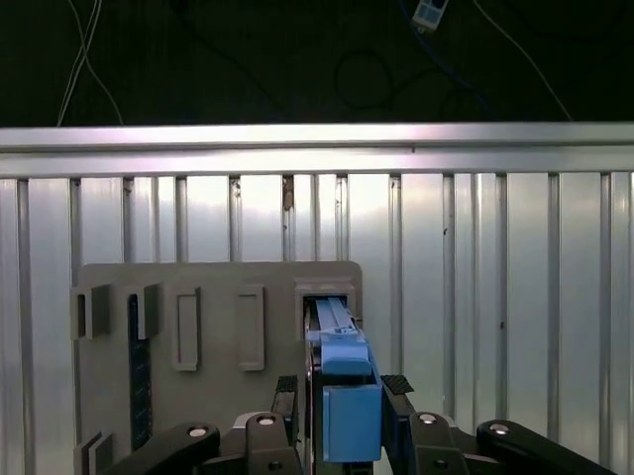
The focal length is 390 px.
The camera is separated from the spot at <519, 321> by 29.4 cm.
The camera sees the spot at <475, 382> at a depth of 29.5 cm.
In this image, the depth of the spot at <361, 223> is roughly 29.3 cm.
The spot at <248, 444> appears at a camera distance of 10.1 cm.
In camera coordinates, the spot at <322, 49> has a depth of 109.4 cm.
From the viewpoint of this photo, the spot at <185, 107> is 110.6 cm away.
